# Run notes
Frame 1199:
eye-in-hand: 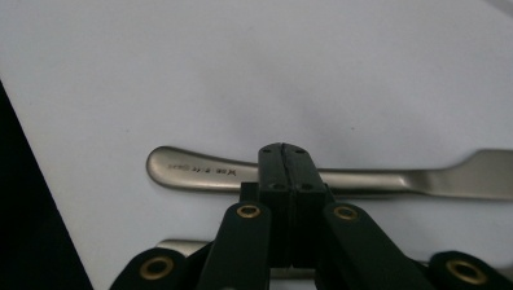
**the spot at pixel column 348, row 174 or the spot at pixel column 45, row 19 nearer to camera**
spot at pixel column 348, row 174

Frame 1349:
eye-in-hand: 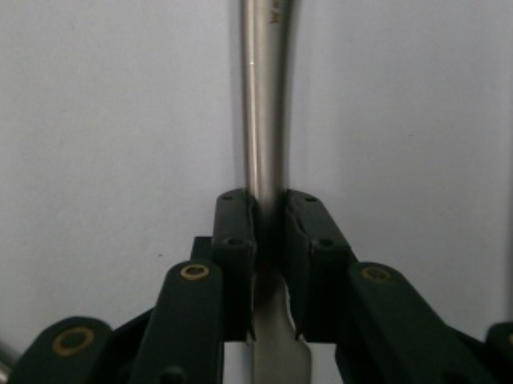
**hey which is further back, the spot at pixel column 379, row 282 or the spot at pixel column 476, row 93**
spot at pixel column 476, row 93

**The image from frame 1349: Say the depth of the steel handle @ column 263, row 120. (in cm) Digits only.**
8.7

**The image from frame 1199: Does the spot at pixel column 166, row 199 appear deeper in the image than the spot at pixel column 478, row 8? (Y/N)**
N

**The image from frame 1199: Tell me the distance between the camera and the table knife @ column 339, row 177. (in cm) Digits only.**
9.9

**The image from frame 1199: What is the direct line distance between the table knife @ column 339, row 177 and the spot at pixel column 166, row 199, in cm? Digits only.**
7.0

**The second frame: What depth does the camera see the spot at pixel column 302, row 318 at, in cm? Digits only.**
7.7

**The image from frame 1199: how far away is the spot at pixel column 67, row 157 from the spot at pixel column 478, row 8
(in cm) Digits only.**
22.0

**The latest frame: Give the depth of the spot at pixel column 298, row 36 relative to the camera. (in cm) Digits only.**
9.2

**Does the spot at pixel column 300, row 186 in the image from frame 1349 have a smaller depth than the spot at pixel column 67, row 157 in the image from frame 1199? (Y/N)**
Y

